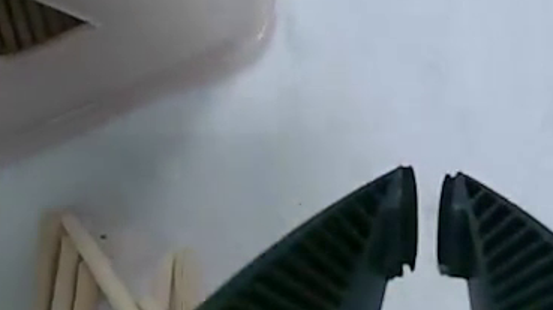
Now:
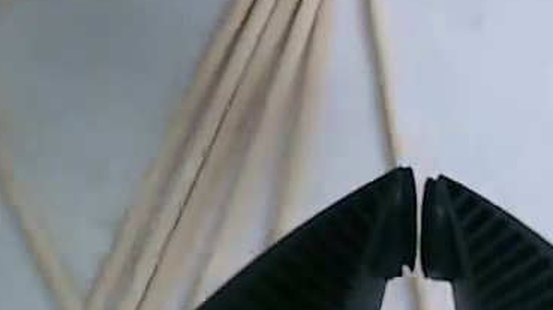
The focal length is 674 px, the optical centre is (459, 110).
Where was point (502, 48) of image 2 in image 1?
hidden
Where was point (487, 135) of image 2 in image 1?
out of view
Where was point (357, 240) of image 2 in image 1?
on the gripper
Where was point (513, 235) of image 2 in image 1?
on the gripper
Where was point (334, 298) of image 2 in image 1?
on the gripper
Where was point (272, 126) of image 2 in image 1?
out of view
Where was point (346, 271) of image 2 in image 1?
on the gripper
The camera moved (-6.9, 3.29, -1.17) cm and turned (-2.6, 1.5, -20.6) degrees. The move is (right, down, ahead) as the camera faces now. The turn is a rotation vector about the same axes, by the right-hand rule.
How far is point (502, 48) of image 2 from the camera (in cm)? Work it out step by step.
In image 1: hidden, so can't triangulate
Depth ≈ 20.6 cm
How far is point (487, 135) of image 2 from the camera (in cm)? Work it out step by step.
In image 1: out of view, so can't triangulate
Depth ≈ 20.3 cm
